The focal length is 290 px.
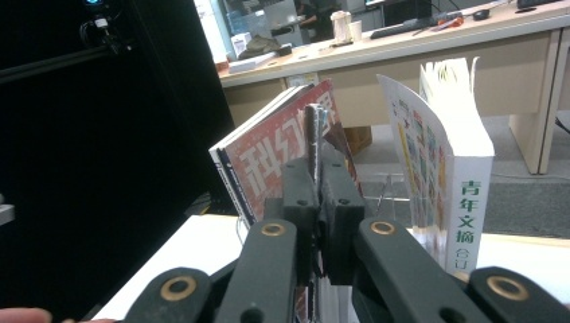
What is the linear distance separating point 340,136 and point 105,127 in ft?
4.105

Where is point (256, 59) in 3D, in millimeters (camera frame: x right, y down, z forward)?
(-169, -622, 1758)

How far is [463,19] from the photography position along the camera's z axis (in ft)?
4.345

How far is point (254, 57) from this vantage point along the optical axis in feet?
6.243

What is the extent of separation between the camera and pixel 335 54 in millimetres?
1468

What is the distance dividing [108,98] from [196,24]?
1.695 feet

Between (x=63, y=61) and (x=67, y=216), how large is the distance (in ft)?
1.959

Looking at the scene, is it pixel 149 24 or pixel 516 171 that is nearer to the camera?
pixel 149 24

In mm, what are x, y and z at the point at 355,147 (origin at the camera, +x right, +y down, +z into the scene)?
(497, -110, 2037)

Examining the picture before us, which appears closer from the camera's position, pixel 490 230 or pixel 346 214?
pixel 346 214

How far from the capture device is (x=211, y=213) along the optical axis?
1732 mm

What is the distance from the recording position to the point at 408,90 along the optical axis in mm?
243

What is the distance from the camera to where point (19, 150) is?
3.315ft

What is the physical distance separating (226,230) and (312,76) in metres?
1.179

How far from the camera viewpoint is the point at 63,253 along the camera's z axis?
112.7 cm

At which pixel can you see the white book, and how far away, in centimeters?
(464, 202), 15.4 centimeters

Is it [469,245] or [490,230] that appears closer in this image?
[469,245]

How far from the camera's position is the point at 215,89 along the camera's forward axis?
4.894 feet
